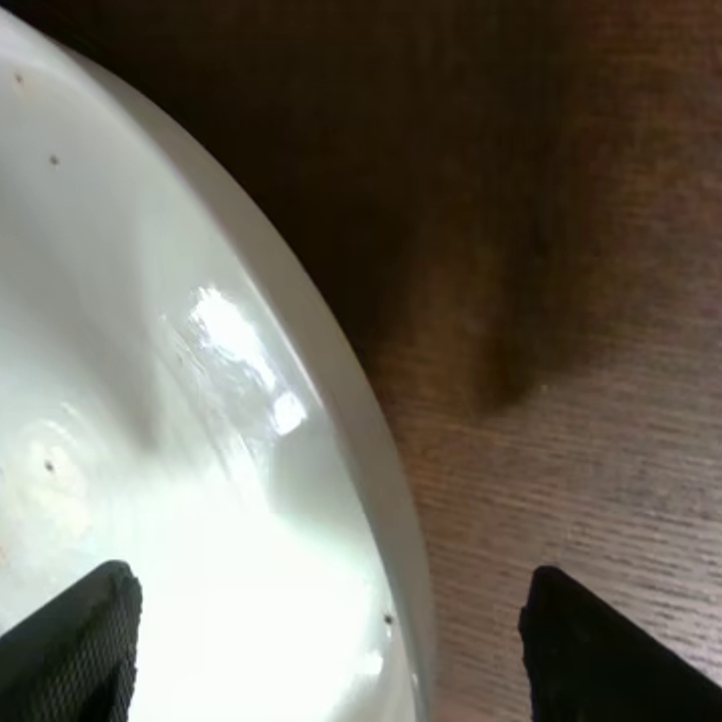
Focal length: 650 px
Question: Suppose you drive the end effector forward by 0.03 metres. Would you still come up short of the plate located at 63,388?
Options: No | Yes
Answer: Yes

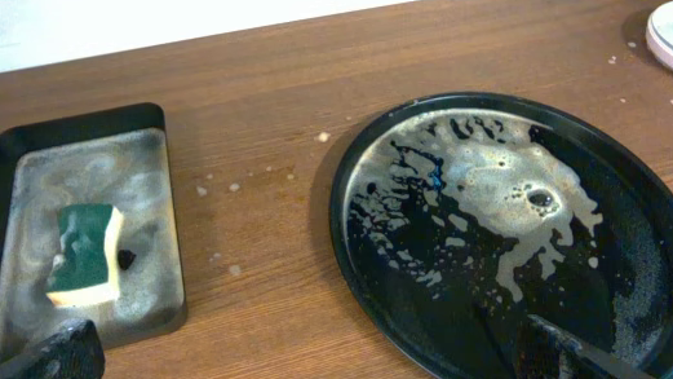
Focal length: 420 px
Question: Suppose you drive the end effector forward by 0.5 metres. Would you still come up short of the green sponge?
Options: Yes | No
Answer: No

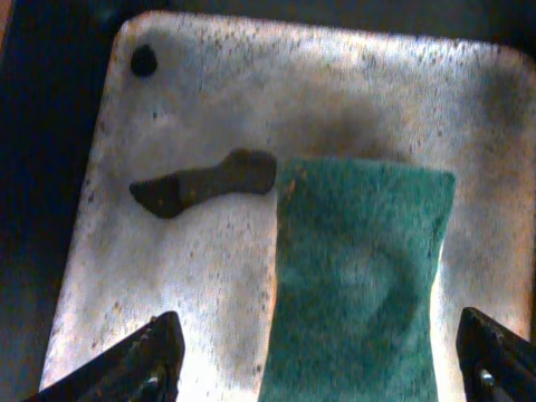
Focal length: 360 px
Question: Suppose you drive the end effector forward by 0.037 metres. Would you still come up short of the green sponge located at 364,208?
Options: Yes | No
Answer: No

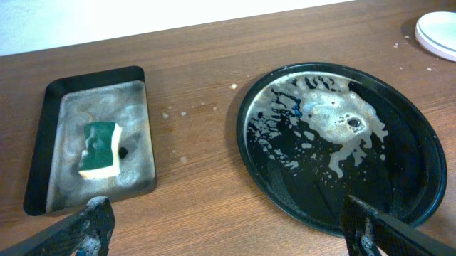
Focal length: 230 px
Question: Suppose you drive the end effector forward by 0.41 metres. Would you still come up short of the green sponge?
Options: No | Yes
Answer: No

